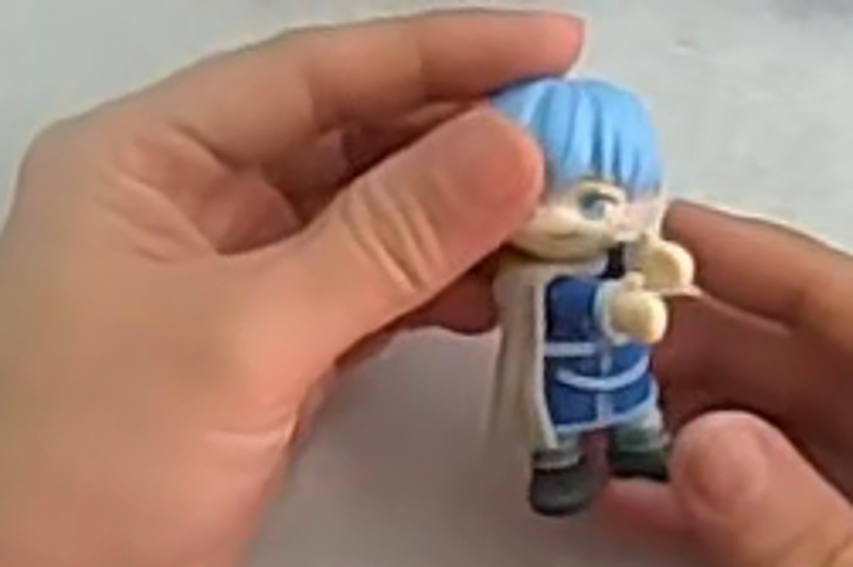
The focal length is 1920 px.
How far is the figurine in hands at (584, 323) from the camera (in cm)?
27.8
